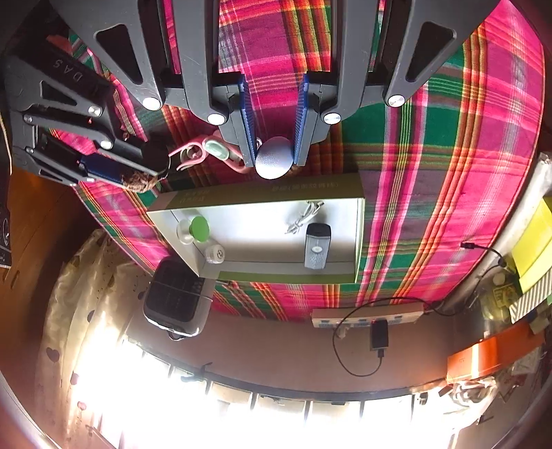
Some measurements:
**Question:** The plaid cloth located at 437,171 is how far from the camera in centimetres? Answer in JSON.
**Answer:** {"estimate_cm": 16.1}

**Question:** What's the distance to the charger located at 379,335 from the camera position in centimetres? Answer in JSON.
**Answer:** {"estimate_cm": 36.3}

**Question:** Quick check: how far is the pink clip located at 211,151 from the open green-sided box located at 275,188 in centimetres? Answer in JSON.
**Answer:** {"estimate_cm": 6.5}

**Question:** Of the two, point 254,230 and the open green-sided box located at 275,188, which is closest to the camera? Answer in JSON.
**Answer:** {"estimate": "open green-sided box located at 275,188"}

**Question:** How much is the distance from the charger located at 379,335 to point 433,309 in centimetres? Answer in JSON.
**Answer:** {"estimate_cm": 15.4}

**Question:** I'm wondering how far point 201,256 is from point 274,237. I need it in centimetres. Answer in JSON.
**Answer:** {"estimate_cm": 13.9}

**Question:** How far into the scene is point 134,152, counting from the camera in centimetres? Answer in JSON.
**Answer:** {"estimate_cm": 10.8}

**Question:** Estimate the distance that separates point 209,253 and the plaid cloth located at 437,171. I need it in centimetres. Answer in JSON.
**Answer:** {"estimate_cm": 29.6}

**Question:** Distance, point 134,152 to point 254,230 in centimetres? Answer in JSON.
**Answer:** {"estimate_cm": 17.8}

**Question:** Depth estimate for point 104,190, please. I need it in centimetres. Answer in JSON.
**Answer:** {"estimate_cm": 26.9}

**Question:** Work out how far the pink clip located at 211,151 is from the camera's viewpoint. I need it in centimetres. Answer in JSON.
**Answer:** {"estimate_cm": 16.8}

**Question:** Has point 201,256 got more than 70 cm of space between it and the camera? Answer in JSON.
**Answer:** {"estimate": false}

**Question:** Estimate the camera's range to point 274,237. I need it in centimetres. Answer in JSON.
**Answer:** {"estimate_cm": 26.9}

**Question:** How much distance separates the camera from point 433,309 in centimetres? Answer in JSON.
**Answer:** {"estimate_cm": 36.0}

